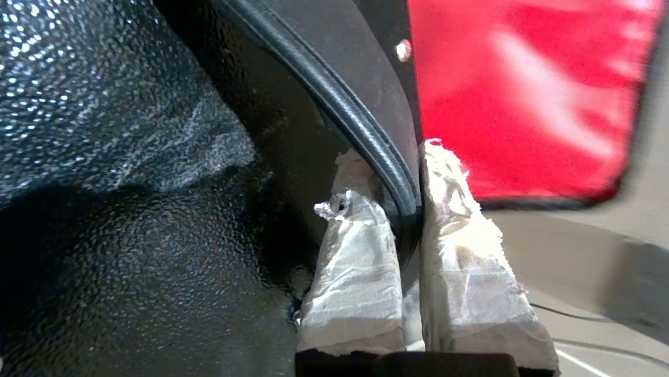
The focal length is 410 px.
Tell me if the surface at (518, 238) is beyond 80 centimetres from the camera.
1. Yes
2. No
2

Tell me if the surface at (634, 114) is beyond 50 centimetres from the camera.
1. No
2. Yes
1

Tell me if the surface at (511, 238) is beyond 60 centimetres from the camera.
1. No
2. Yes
1

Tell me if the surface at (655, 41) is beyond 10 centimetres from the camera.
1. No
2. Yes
2

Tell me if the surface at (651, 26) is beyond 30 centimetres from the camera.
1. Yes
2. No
2

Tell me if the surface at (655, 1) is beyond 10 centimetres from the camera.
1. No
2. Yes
2

